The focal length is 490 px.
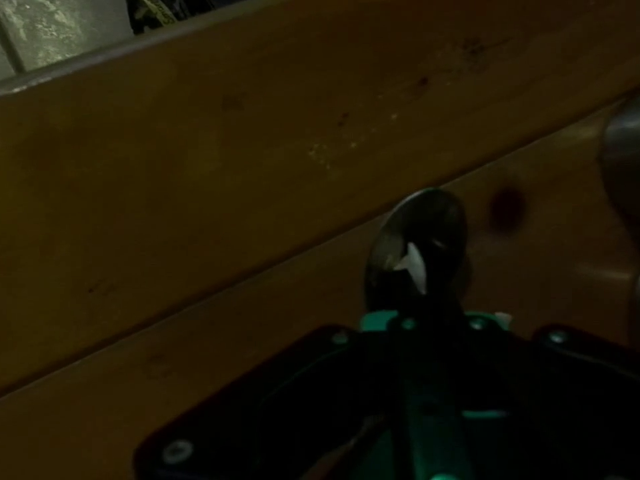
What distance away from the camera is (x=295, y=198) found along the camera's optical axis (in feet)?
0.568

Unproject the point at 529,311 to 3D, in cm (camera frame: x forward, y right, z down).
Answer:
(20.1, 8.7, 3.0)

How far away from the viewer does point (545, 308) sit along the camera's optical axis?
0.203m

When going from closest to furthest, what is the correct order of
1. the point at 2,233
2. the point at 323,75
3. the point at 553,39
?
the point at 2,233 < the point at 323,75 < the point at 553,39

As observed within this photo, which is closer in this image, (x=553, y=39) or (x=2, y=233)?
(x=2, y=233)

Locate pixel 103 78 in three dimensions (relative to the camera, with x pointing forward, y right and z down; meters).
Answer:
(0.156, -0.068, -0.051)

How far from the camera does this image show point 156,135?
0.528 ft

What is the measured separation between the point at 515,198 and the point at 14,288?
18.1 cm

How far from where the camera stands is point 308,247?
0.175 meters

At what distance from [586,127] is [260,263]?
0.148 m

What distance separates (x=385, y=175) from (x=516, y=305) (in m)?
0.078

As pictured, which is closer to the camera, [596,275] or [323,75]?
[323,75]

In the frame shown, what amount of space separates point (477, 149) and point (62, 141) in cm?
14.6

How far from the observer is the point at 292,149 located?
0.172 meters

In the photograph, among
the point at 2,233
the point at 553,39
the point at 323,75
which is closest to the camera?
the point at 2,233

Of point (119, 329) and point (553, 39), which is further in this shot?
point (553, 39)

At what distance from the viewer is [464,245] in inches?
7.42

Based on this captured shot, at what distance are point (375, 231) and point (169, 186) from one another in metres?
0.074

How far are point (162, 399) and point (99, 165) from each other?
0.261 feet

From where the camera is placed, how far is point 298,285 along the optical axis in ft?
0.574

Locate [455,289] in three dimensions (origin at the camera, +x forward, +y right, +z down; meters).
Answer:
(0.192, 0.054, 0.020)

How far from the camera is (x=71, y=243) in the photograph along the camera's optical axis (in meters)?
0.156

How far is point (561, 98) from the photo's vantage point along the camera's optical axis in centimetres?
20.0
